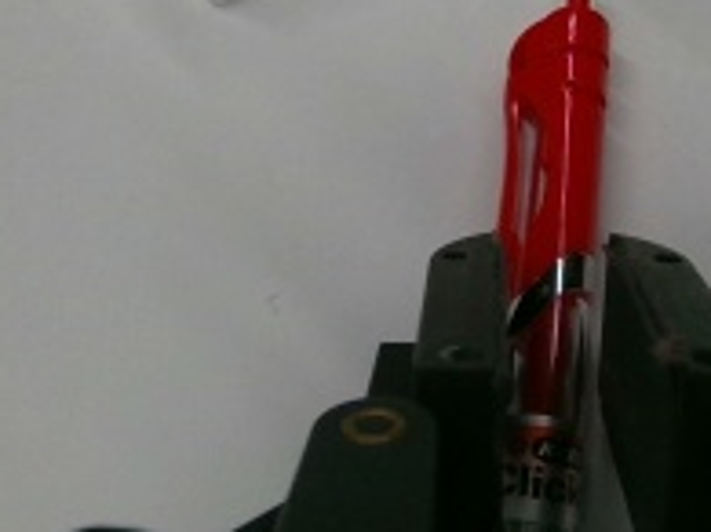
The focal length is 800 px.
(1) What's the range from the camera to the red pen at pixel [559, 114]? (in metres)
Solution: approx. 0.100 metres
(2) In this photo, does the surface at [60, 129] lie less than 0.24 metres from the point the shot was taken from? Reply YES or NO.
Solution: YES
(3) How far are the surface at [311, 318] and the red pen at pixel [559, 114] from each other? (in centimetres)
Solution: approx. 4.8 centimetres
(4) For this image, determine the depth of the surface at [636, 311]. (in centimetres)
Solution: approx. 7.7 centimetres
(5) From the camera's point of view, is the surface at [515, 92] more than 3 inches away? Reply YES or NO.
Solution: YES
